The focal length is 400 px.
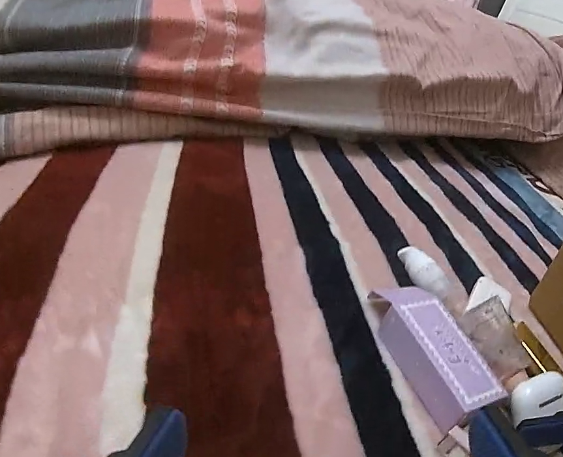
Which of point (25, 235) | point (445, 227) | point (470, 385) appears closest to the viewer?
point (470, 385)

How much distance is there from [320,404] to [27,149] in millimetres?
405

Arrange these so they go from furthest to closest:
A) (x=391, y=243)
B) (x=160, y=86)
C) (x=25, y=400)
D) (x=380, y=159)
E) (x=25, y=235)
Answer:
(x=380, y=159)
(x=160, y=86)
(x=391, y=243)
(x=25, y=235)
(x=25, y=400)

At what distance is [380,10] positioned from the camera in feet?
1.847

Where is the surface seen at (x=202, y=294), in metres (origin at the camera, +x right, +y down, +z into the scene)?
(-0.051, 0.041, 0.251)

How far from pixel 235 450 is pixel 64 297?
0.147m

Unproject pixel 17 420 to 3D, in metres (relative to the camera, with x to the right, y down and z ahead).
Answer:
(-0.136, 0.086, 0.150)

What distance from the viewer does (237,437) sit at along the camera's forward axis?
169mm

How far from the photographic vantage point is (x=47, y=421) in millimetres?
155

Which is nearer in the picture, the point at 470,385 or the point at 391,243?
the point at 470,385

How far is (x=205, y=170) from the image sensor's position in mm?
408

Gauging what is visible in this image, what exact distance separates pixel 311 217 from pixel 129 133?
0.795 ft

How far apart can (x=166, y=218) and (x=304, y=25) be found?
34.0 cm

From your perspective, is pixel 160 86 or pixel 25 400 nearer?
pixel 25 400

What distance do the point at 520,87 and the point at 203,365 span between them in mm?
624

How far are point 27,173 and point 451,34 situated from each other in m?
0.623

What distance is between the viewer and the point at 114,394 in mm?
177

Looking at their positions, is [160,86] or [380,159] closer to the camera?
[160,86]

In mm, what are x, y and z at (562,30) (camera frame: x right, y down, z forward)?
(889, -724, 978)

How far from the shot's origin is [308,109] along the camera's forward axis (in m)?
0.498

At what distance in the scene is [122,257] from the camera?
27.0cm

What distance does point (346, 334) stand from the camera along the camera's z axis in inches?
9.50

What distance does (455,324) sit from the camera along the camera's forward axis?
0.747ft
